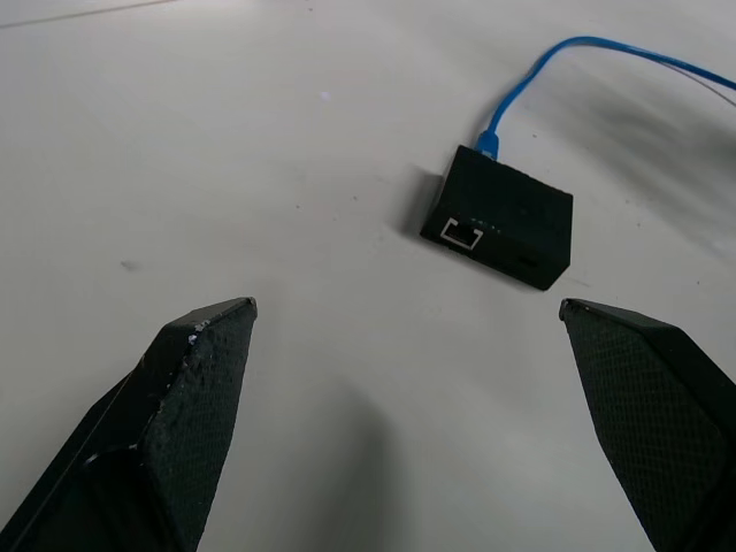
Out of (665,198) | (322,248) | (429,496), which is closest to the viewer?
(429,496)

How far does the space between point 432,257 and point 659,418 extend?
10.6 cm

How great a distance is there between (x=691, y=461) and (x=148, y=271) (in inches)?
5.22

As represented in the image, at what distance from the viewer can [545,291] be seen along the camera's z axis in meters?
0.17

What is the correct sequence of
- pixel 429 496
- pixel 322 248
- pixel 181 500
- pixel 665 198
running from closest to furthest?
pixel 181 500 → pixel 429 496 → pixel 322 248 → pixel 665 198

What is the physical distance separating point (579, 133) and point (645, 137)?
5.5cm

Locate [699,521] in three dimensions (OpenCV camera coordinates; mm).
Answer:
(44, 33, 60)

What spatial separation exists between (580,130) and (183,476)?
10.35 inches

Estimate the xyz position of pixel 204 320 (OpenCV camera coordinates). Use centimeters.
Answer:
(-2.8, 0.7, 7.7)

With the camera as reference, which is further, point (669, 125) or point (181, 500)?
point (669, 125)

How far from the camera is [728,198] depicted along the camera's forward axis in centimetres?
25.5

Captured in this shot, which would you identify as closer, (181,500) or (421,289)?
(181,500)

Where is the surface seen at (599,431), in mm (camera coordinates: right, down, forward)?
(44, 30, 86)

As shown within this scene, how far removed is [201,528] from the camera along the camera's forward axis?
0.230 feet

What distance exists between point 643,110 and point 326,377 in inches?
11.22

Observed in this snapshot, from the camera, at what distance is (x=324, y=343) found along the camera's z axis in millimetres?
132

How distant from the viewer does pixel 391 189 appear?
185 millimetres

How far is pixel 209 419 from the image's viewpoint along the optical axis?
74mm

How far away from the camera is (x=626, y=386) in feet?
0.25

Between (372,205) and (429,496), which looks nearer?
(429,496)

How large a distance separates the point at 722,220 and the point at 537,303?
0.15 metres

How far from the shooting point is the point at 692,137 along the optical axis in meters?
0.29

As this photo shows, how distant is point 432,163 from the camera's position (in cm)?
20.2
